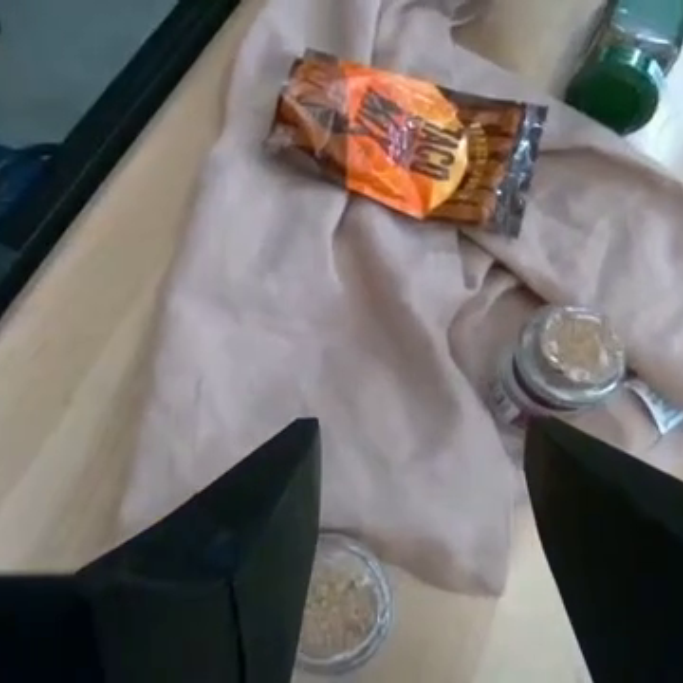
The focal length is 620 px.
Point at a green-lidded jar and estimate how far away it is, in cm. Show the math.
Pixel: (615, 88)
Edge pixels: (597, 36), (667, 72)
Apparent span = √((667 - 597)² + (72 - 36)²) = 79 px
Actual span ≈ 3.8 cm
Depth = focal length · actual span / apparent span = 620 · 3.8 / 79 = 29.8 cm
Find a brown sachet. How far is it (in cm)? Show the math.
Pixel: (425, 145)
Edge pixels: (275, 112), (529, 174)
Apparent span = √((529 - 275)² + (174 - 112)²) = 261 px
Actual span ≈ 12.1 cm
Depth = focal length · actual span / apparent span = 620 · 12.1 / 261 = 28.7 cm
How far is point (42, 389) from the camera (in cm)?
25.4
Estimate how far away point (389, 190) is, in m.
0.281
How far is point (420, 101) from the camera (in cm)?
29.9
